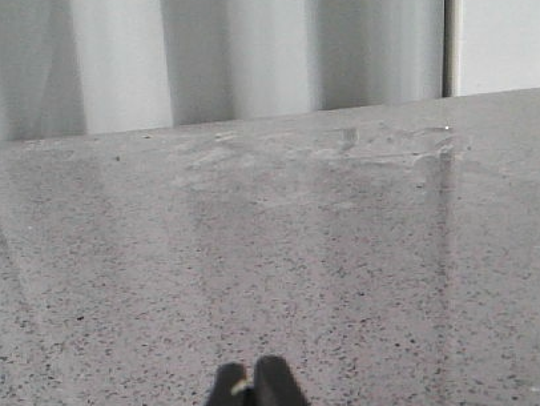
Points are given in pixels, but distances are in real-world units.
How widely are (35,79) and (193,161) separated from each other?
0.860 feet

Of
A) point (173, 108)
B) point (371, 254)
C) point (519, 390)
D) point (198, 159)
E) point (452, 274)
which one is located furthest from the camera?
point (173, 108)

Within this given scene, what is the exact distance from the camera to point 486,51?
68.4cm

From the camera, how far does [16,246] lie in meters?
0.435

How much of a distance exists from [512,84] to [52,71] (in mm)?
495

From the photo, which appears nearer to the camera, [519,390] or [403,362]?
[519,390]

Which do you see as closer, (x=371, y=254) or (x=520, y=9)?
(x=371, y=254)

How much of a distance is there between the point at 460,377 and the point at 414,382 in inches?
0.70

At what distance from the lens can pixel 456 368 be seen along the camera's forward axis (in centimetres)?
25.4

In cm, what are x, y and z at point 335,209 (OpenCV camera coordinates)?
(4.3, 0.4, 43.0)

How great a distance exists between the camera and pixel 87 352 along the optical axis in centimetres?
29.6

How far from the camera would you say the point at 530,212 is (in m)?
0.394

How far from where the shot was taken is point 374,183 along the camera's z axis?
0.473m

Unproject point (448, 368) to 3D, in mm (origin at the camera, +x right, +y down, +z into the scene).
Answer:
(70, 65, 255)

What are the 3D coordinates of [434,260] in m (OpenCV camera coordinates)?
(0.087, 0.030, 0.345)

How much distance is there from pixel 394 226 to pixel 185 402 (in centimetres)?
18.9

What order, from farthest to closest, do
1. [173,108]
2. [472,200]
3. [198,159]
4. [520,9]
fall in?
[173,108] > [520,9] > [198,159] > [472,200]

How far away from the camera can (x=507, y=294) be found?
11.96 inches

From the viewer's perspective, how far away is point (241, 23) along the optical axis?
699 millimetres

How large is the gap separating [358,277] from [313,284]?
2.4cm

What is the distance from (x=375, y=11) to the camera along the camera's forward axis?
27.15 inches

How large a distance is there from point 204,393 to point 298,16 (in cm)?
51.7

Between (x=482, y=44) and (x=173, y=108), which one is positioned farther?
(x=173, y=108)
